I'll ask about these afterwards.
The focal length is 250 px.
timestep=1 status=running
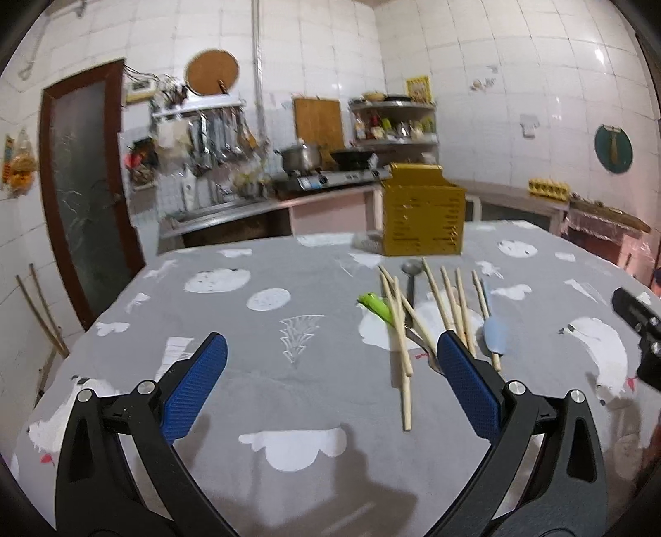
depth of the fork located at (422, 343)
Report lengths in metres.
Around 0.24 metres.
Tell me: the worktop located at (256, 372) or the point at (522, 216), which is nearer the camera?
The worktop located at (256, 372), by the look of it.
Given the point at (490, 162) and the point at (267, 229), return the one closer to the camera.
It looks like the point at (267, 229) is nearer.
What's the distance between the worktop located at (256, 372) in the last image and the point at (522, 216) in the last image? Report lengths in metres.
Best guess: 1.48 metres.
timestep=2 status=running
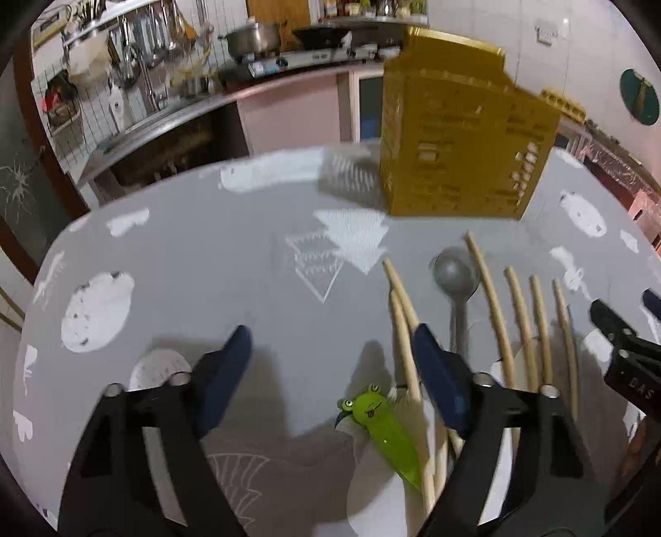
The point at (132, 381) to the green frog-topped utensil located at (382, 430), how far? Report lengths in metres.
Somewhere around 0.17 metres.
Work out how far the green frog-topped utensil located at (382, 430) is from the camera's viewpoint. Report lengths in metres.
Roughly 0.11 metres from the viewpoint.
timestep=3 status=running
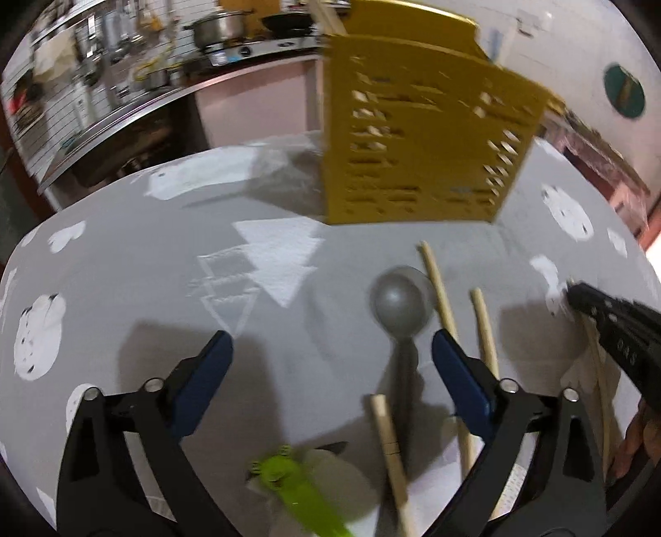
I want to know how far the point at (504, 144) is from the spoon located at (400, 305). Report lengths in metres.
I'd say 0.13 metres.
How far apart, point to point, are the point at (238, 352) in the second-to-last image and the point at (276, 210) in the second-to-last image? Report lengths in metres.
Roughly 0.16 metres in a straight line.
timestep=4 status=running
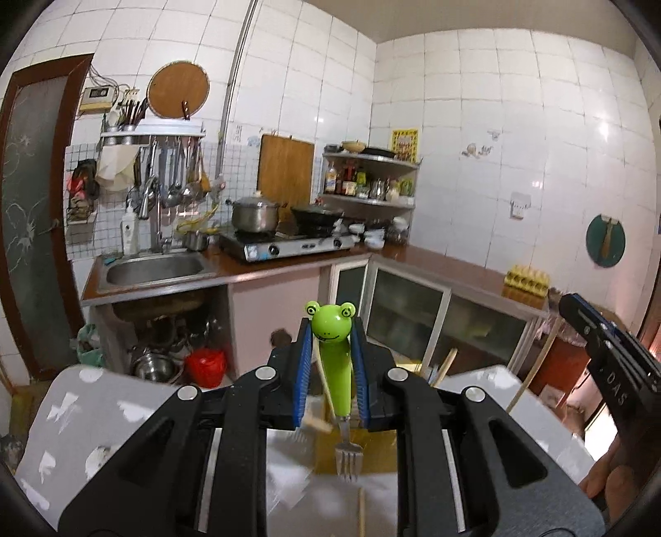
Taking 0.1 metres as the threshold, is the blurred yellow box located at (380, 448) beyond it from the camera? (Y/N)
Y
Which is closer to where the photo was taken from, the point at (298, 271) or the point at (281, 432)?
Closer: the point at (281, 432)
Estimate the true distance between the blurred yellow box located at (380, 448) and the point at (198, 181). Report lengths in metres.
Around 1.40 metres.
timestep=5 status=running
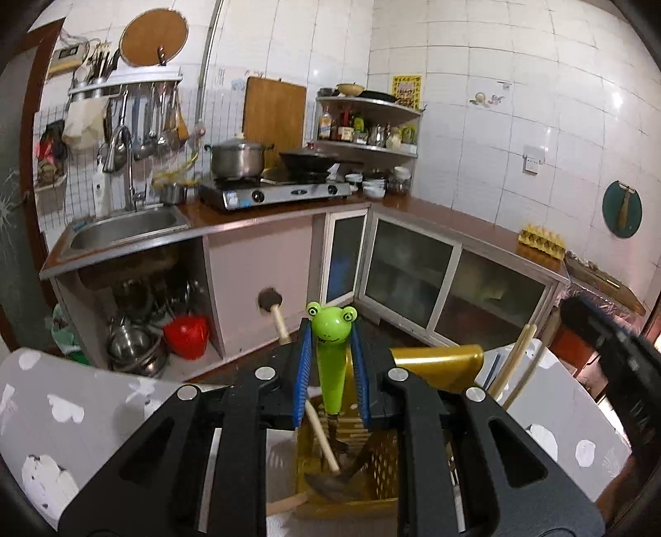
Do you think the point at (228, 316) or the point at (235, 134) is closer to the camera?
That's the point at (228, 316).
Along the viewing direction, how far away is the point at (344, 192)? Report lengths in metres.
It's 1.30 metres away.
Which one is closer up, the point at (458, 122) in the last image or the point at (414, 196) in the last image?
the point at (458, 122) in the last image
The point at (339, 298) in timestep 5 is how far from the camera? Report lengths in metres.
The camera is 1.53 metres from the point at (339, 298) in timestep 5.
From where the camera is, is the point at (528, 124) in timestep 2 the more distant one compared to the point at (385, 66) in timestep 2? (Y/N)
N
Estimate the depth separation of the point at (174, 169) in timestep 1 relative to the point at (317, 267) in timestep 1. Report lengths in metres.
The point at (174, 169) in timestep 1 sits 0.83 metres further back.
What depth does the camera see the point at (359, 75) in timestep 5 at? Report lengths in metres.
About 1.64 metres.
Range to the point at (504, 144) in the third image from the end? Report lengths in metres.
Maybe 0.13 metres.
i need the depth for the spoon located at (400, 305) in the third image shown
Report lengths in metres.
Estimated at 0.14 metres.
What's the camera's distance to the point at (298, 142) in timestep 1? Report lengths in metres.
Looks like 1.39 metres.
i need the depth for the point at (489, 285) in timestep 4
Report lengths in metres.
Maybe 1.19 metres.
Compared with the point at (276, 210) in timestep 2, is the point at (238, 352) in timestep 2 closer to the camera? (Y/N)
Y
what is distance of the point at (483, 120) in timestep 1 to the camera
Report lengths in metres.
About 1.48 metres from the camera.
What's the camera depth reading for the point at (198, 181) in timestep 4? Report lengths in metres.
Estimated at 1.20 metres.
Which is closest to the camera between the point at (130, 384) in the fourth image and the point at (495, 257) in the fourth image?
The point at (130, 384) in the fourth image is nearer.
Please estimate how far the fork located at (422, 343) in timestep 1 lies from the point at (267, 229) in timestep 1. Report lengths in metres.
Roughly 1.12 metres in a straight line.
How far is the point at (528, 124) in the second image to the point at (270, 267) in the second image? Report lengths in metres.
Around 0.24 metres, point to point.
